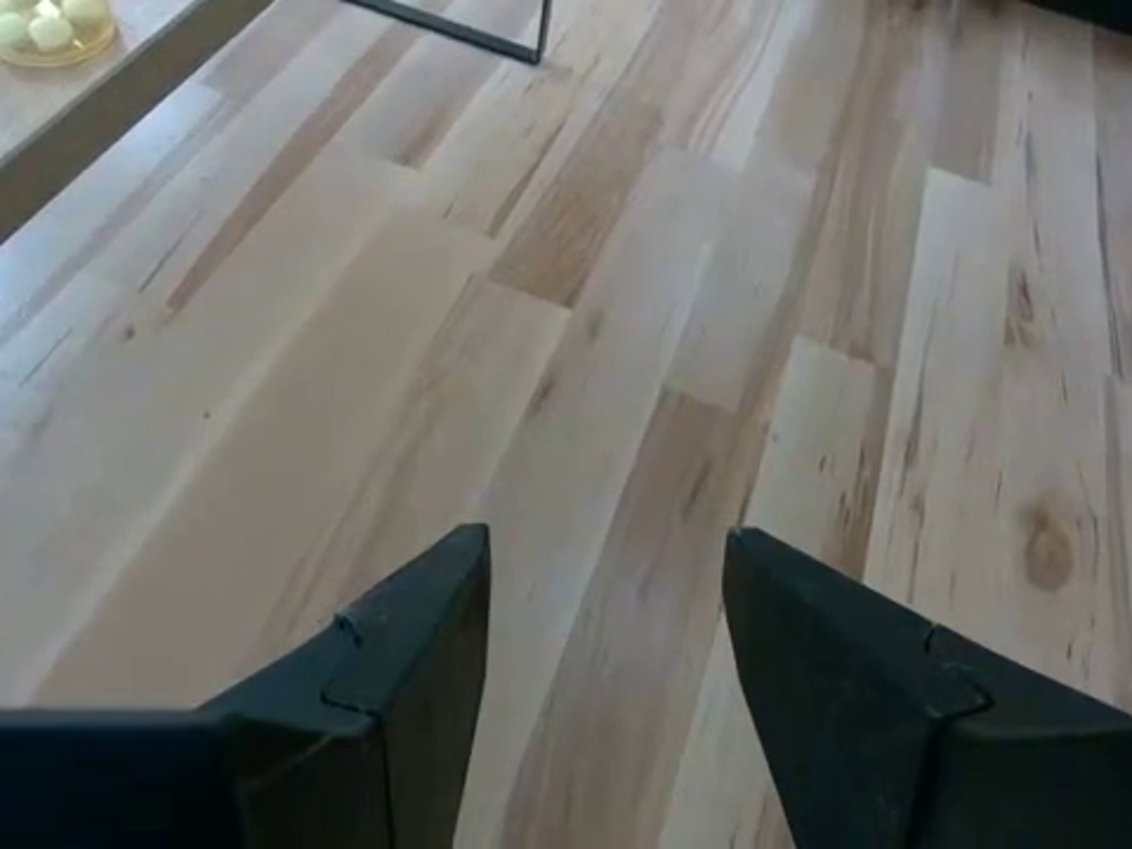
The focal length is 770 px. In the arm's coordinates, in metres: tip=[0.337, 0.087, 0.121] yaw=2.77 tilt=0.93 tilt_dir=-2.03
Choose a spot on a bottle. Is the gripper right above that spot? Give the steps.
Bottle: at (45, 34)
Where the gripper would land: (535, 748)
Gap right in the image ~ -0.102 m
Gap up in the image ~ 0.087 m
Image right, in the arm's axes = (cos(yaw), sin(yaw)) = (cos(2.77), sin(2.77)) = (-0.932, 0.363)
Image up, in the arm's axes = (-sin(yaw), cos(yaw)) = (-0.363, -0.932)
Move = gap right * image right + gap up * image up = -0.102 * (-0.932, 0.363) + 0.087 * (-0.363, -0.932) = (0.063, -0.118) m
Target = tip + move = (0.337, 0.087) + (0.063, -0.118) = (0.400, -0.031) m
Length of the move = sqrt(0.063**2 + (-0.118)**2) = 0.134 m
Lined up (within 0.02 m)? 0.134 >= 0.02, so no
